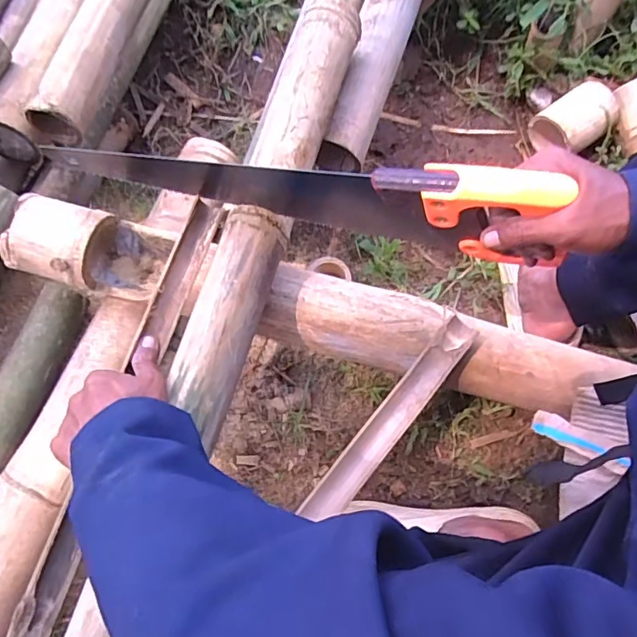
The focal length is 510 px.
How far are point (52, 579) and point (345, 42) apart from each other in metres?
0.600

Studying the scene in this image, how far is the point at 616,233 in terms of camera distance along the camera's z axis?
353 millimetres

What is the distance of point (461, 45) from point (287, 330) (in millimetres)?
585

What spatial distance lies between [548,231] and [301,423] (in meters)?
0.396

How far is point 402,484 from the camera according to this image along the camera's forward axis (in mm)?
647

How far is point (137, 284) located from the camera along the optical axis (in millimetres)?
615

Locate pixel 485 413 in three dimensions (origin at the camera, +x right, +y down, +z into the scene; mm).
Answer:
(219, 125, 669)

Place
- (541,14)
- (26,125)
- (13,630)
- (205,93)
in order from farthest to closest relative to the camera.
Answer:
(205,93)
(541,14)
(26,125)
(13,630)

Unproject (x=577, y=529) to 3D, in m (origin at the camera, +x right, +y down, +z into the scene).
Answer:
(0.180, 0.146, 0.355)

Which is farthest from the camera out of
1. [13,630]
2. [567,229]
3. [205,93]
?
[205,93]

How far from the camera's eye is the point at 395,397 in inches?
21.91

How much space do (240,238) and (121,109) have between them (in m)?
0.399

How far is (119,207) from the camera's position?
2.542ft

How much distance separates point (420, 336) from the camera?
56.7 centimetres

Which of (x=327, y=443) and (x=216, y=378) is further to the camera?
(x=327, y=443)

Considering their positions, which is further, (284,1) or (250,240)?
(284,1)

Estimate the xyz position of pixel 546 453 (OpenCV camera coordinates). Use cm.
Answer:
(29.2, 17.3, 65.5)

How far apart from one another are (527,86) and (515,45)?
81mm

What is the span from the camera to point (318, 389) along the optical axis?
0.679 metres

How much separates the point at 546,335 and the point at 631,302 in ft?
0.333

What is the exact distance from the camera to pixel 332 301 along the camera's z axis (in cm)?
56.7

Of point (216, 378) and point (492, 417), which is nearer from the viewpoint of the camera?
point (216, 378)

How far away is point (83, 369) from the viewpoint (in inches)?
23.09
